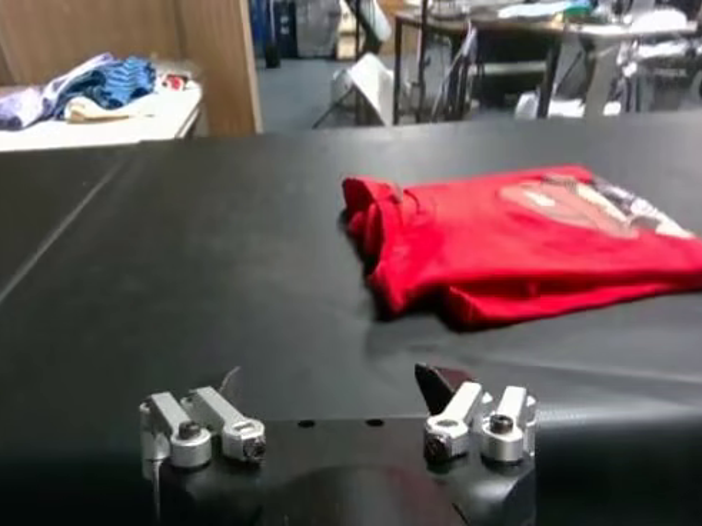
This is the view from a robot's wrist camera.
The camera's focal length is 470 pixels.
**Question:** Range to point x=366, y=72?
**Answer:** 3.274 m.

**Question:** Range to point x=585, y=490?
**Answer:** 0.265 m.

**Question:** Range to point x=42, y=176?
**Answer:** 0.587 m.

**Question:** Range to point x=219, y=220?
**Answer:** 0.473 m.

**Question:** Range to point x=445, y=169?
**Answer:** 0.591 m.

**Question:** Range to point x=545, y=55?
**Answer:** 3.841 m.

